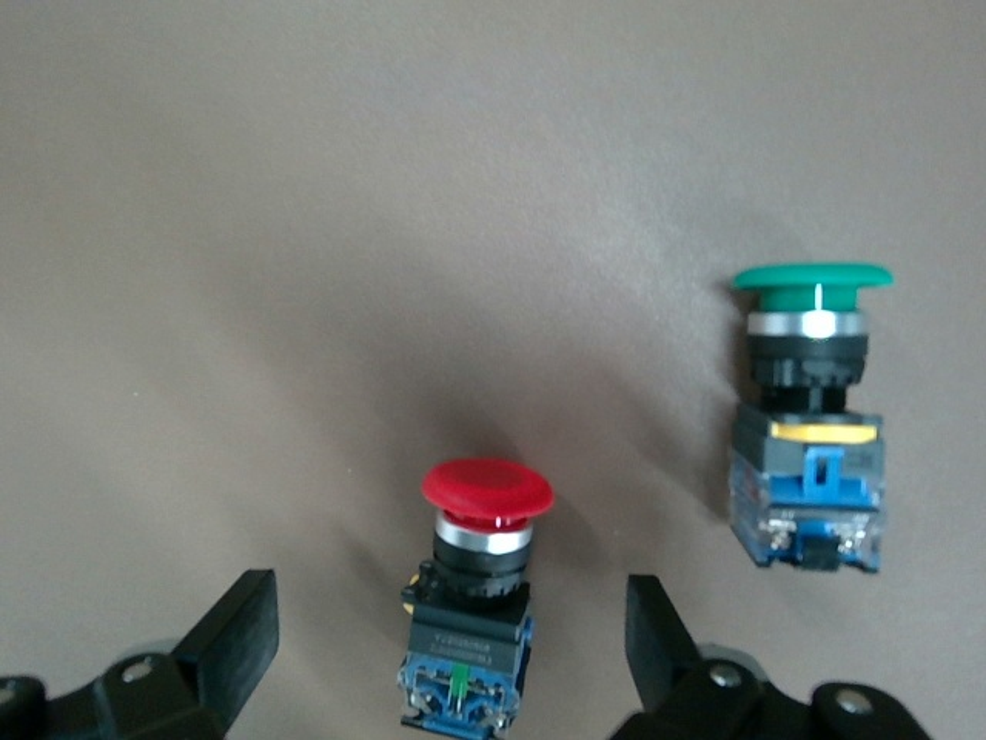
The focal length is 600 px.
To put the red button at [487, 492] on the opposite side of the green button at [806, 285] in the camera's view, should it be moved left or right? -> right
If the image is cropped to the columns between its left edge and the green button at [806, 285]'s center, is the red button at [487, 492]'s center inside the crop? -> yes
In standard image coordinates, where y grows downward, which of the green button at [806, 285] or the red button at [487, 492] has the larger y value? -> the red button
